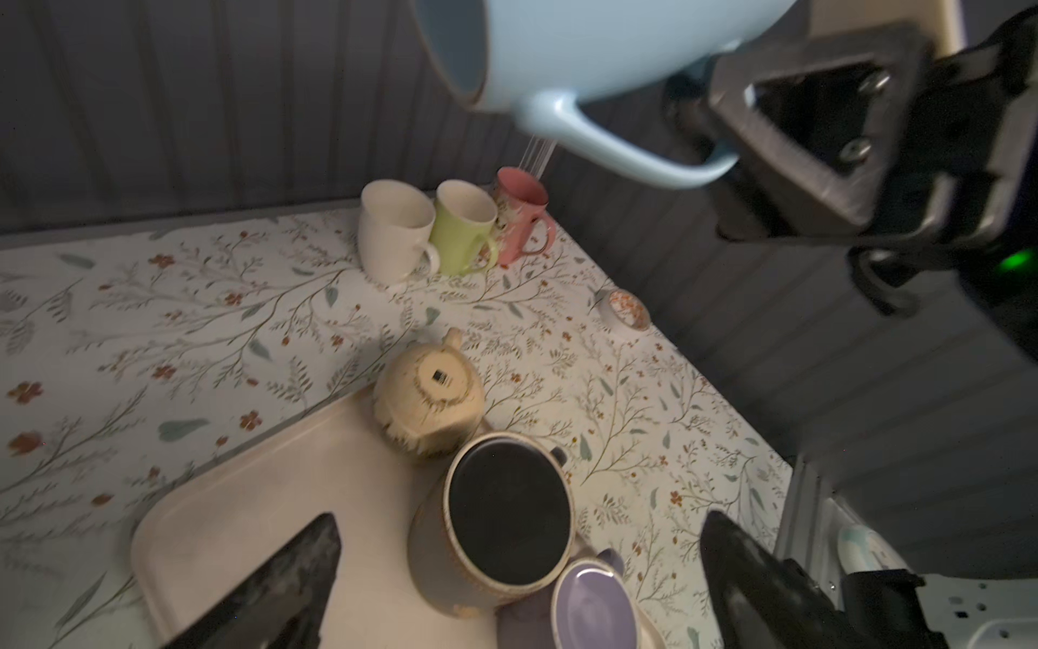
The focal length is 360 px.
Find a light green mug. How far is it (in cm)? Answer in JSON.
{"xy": [456, 226], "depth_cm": 45.8}
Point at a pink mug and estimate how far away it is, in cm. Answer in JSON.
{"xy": [517, 228], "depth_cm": 54.3}
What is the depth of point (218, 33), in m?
0.338
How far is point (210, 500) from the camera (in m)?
0.274
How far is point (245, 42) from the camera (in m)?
0.356
